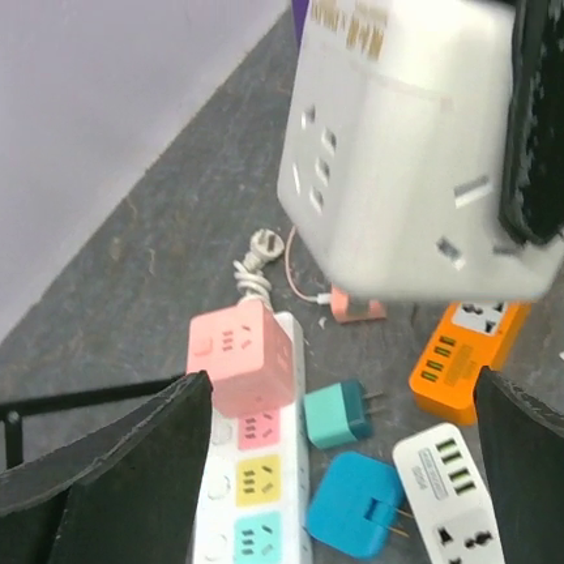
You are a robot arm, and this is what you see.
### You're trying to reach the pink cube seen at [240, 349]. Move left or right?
left

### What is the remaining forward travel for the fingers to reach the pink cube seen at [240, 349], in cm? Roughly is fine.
Still 15 cm.

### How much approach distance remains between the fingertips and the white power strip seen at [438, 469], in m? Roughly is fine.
Estimated 0.08 m.

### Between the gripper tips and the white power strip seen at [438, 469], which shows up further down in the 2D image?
The white power strip seen at [438, 469] is further down in the 2D image.

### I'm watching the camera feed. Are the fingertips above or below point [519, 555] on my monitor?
In the camera image, the fingertips are above point [519, 555].

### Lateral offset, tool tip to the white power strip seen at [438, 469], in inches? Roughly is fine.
Looks like 2 in to the right.

